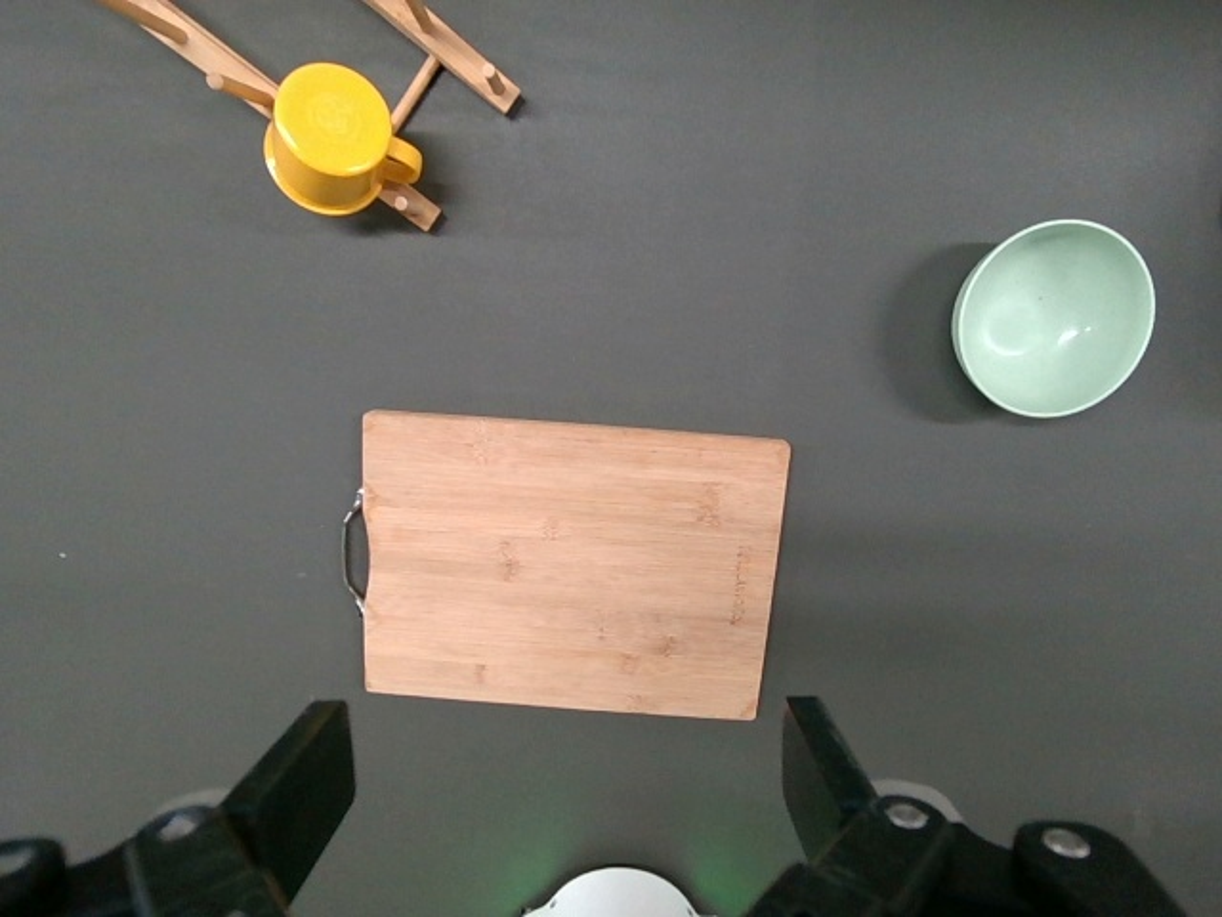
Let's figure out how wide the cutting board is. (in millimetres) ~328 millimetres
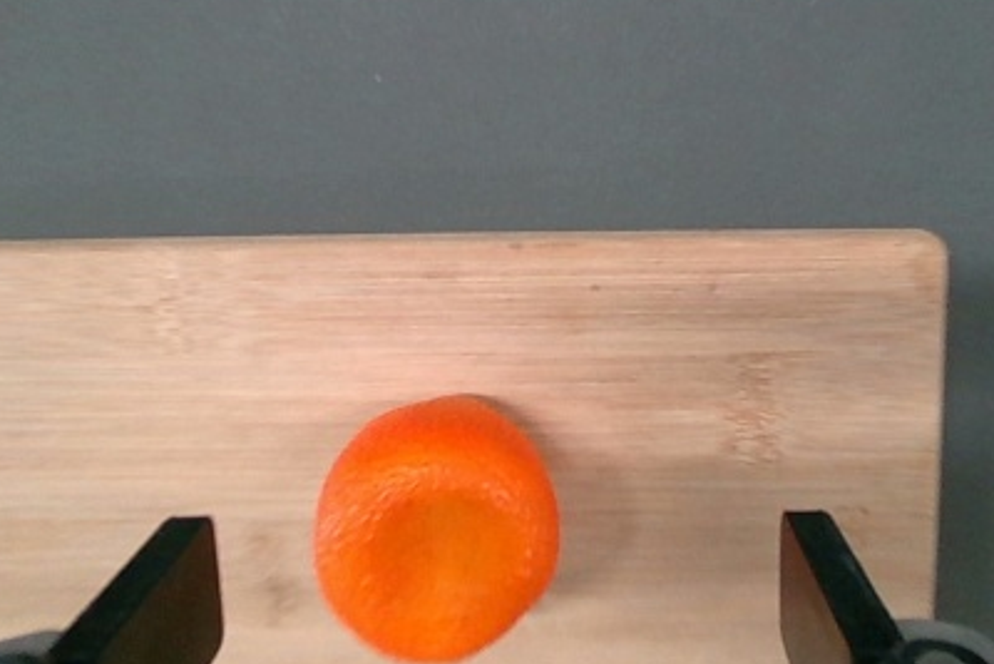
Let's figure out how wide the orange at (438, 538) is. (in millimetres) ~70 millimetres
